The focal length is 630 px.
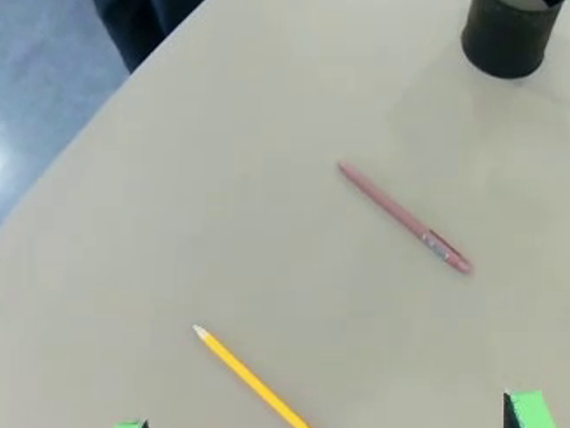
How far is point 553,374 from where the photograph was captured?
0.453 meters

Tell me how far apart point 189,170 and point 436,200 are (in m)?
0.216

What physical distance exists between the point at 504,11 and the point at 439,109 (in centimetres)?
11.0

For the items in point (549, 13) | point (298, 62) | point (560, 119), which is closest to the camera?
point (549, 13)

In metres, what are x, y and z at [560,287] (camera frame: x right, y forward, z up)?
(0.224, 0.479, -0.058)

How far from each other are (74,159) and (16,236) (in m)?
0.090

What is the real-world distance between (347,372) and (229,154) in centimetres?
21.6

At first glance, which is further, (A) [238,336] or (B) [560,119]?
(B) [560,119]

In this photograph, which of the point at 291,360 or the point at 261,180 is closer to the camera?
the point at 291,360

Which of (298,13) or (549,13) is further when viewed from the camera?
(298,13)

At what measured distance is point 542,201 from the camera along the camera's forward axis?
0.510m

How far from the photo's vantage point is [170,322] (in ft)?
1.656

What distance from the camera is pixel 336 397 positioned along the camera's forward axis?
46.7 cm

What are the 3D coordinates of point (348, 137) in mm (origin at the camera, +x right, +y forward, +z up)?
(56, 551, 68)

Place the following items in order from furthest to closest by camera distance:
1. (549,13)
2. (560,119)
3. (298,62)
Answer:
(298,62), (560,119), (549,13)

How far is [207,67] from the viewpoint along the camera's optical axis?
59.8 centimetres

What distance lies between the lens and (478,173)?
0.525m

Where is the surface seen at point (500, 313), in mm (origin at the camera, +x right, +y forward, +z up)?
(171, 477, -78)

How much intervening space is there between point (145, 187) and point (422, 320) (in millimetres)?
265

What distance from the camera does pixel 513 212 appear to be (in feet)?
1.668

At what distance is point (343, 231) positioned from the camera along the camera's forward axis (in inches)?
20.41

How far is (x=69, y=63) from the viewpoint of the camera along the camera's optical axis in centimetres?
182.4

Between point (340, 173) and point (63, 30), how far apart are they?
1635 mm
